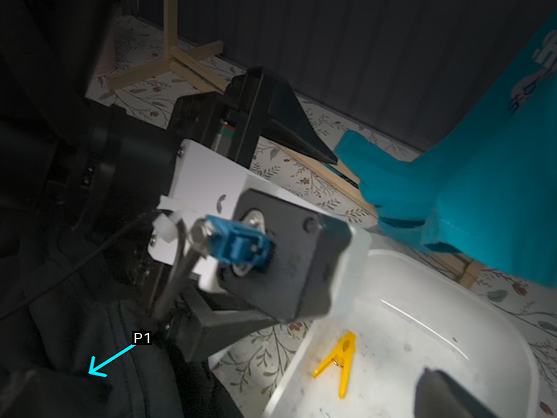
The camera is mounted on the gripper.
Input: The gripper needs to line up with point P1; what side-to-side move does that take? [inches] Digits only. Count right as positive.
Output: -3.1
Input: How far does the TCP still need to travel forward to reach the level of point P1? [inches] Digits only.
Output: 2.9
